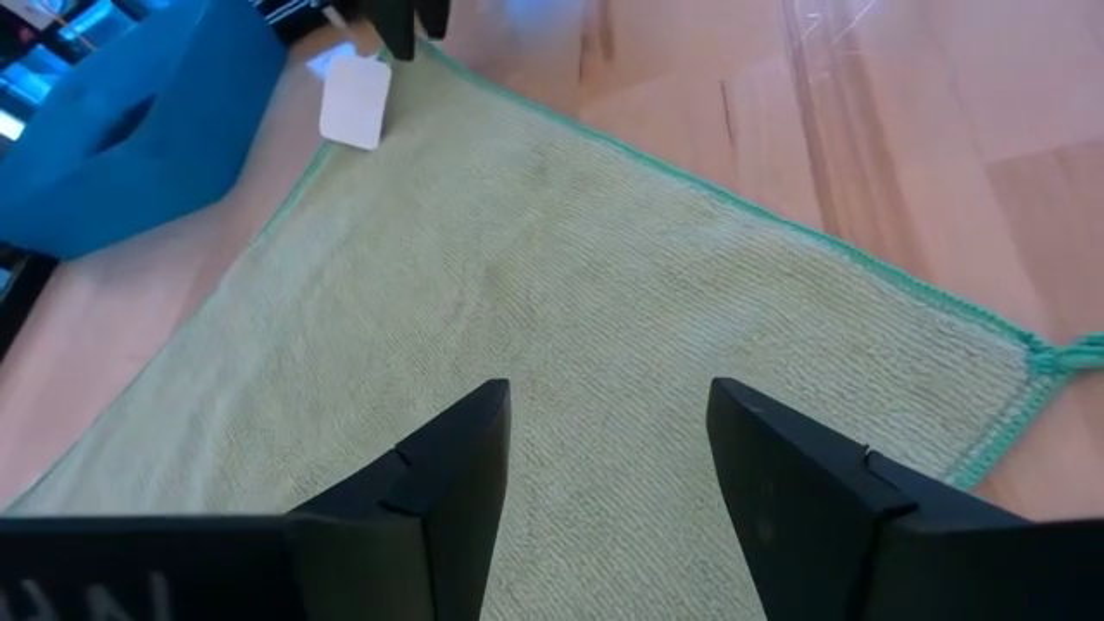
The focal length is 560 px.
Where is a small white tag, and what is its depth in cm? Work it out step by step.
Position in the image: (357, 76)
Edge pixels: (347, 144), (361, 57)
Size in the image = √((361 − 347)² + (144 − 57)²) = 88 px
Real size ≈ 5.1 cm
Depth = focal length × real size / size in the image = 560 × 5.1 / 88 = 32.5 cm
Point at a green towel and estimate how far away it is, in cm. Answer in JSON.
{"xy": [489, 250], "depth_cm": 25.1}
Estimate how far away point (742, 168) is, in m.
0.210
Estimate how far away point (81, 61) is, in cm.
52.5
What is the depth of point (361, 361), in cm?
25.5
